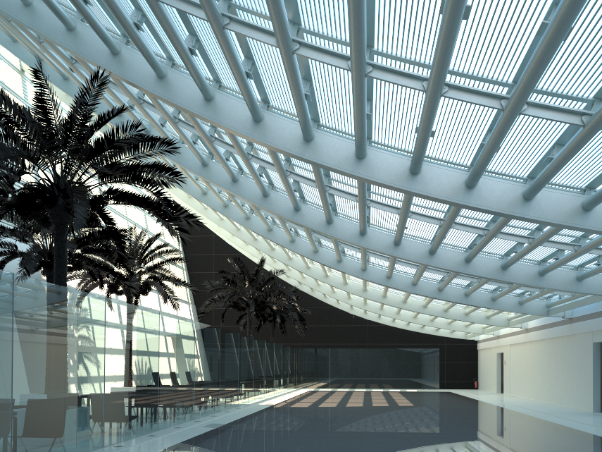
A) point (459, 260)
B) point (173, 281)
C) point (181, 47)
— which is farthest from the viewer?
point (173, 281)

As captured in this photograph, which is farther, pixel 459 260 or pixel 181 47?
pixel 459 260

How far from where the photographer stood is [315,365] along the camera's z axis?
39.2m

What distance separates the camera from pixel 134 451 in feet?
32.7

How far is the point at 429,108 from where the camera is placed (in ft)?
26.9

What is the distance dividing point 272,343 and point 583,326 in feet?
47.6

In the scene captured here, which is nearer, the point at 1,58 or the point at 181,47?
the point at 181,47

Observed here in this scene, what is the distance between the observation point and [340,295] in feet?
114

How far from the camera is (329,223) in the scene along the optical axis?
16920mm

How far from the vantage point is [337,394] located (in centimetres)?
3197

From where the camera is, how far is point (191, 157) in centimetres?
1779

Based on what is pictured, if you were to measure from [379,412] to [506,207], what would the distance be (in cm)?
1099

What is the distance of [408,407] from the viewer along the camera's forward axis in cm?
2151

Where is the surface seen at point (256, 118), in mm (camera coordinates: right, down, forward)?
(-758, -1780, 11122)

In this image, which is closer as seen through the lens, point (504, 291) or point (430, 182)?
point (430, 182)

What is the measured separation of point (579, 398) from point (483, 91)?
16.2 meters

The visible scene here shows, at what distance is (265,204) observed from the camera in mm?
17277

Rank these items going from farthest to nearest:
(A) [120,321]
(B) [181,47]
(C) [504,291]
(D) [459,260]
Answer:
(C) [504,291]
(D) [459,260]
(A) [120,321]
(B) [181,47]

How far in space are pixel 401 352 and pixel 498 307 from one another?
17.7 metres

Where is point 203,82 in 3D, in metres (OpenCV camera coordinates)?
(-1.60, -2.30, 10.82)

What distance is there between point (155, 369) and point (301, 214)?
20.2 feet

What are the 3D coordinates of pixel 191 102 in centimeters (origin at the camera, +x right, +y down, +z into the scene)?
(-191, -210, 1146)

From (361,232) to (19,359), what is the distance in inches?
400
